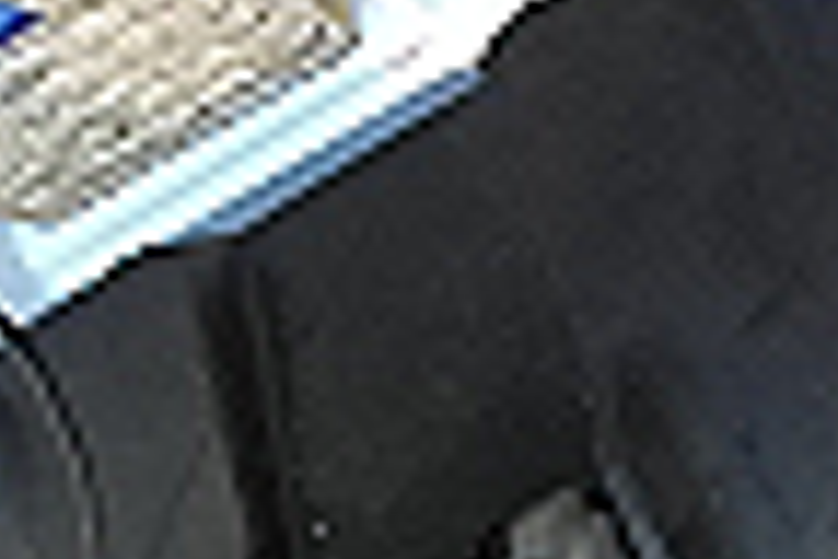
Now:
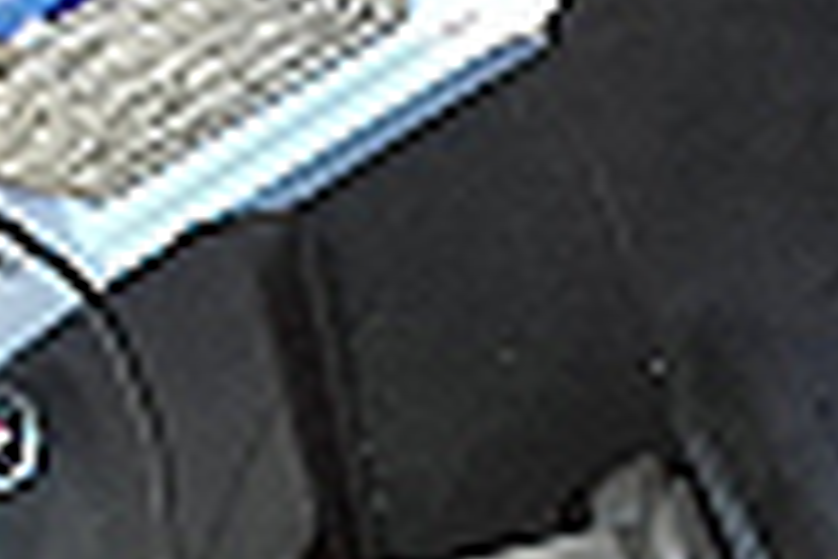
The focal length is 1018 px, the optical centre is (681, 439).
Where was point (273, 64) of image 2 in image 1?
[225, 88]
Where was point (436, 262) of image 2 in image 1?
[375, 291]
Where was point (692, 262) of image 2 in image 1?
[621, 296]
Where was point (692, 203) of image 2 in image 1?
[622, 238]
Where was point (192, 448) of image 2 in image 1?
[128, 475]
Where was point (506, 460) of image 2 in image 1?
[440, 489]
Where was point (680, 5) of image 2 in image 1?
[613, 44]
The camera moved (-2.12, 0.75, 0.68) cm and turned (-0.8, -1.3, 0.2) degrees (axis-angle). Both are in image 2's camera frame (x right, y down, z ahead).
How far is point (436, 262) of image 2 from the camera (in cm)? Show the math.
Same point in image 1: (375, 291)
Lens distortion: small
With the camera's turn undone = (375, 291) rotated by (0.8, 1.3, -0.2) degrees = (399, 278)
Parallax in x = 399 − 436 = -37 px
Pixels from centre = 399 − 681 = -282 px
Depth = (focal length × move right − pixels from centre × move ahead) / parallax = (1018 × (-2.12) − (-282) × 0.68) / (-37) = (-2158.16 − (-191.76)) / (-37) = -1966.4 / (-37) = 53.1 cm
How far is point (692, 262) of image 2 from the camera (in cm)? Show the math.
Same point in image 1: (621, 296)
Lens distortion: small
With the camera's turn undone = (621, 296) rotated by (0.8, 1.3, -0.2) degrees = (644, 282)
Parallax in x = 644 − 692 = -48 px
Pixels from centre = 644 − 681 = -37 px
Depth = (focal length × move right − pixels from centre × move ahead) / parallax = (1018 × (-2.12) − (-37) × 0.68) / (-48) = (-2158.16 − (-25.16)) / (-48) = -2133 / (-48) = 44.4 cm
